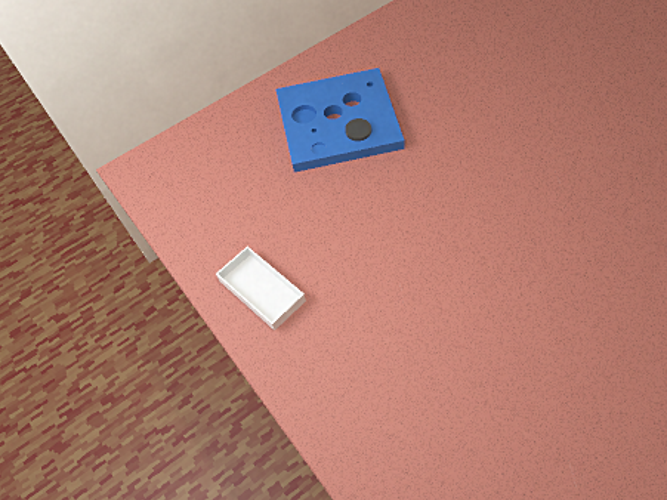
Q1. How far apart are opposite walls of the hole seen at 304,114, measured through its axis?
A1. 1.8 inches

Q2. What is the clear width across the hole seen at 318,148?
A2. 1.1 inches

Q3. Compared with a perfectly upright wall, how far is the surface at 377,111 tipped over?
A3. 90 deg

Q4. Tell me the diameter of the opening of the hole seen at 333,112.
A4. 1.4 inches

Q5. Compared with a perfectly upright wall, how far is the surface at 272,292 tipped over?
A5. 90 deg

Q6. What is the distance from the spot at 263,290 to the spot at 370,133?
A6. 13.4 inches

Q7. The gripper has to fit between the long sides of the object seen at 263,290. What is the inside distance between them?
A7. 2.5 inches

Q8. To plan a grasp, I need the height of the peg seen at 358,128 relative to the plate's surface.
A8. 0.3 inches

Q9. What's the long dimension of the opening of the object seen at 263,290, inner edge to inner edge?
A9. 4.9 inches

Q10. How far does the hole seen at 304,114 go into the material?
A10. 0.5 inches

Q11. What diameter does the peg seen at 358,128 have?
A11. 1.8 inches

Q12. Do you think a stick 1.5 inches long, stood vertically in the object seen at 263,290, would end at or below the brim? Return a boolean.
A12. False

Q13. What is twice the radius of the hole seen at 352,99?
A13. 1.4 inches

